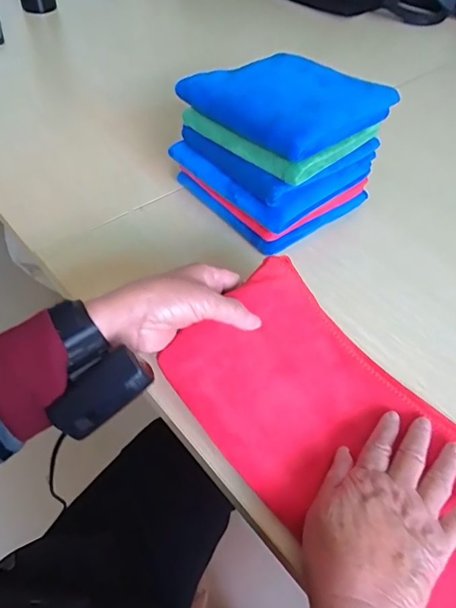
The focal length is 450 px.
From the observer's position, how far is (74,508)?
1.617 ft

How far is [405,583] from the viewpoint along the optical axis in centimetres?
26.4

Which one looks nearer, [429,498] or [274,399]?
[429,498]

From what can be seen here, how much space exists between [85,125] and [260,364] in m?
1.436

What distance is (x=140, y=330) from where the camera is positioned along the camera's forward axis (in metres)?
0.331

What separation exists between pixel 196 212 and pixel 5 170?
88.6cm

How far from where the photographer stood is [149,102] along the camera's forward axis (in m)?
1.508

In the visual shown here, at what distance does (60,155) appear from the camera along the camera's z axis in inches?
62.00

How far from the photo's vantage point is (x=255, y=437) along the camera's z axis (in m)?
0.343

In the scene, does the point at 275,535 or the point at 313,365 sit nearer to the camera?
the point at 275,535

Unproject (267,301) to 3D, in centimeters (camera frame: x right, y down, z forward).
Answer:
(3.3, -0.2, 38.0)

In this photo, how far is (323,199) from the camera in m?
0.502

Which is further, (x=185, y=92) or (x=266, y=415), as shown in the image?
(x=185, y=92)

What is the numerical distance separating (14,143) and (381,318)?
1415 mm

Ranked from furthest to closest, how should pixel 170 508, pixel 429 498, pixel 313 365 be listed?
pixel 170 508 > pixel 313 365 > pixel 429 498

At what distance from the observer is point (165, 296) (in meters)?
0.331

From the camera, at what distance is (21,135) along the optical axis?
1464 mm

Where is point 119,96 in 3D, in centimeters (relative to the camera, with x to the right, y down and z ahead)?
(-36.5, -69.7, 152.2)

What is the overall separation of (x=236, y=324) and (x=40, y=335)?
0.476ft

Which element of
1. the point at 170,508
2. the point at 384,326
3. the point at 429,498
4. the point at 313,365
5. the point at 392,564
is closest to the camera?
the point at 392,564

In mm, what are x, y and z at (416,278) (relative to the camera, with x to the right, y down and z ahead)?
(222, -31, 534)

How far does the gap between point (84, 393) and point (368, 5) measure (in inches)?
47.47

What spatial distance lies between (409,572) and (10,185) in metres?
1.651
